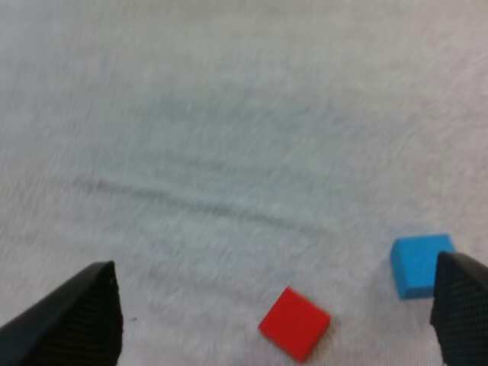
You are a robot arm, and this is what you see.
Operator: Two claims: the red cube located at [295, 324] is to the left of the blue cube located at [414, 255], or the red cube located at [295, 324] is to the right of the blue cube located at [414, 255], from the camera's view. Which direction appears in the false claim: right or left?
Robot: Right
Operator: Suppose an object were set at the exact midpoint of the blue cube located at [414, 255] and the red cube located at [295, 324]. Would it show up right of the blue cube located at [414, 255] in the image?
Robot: No
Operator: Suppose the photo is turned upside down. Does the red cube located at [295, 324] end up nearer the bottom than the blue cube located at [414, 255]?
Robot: No
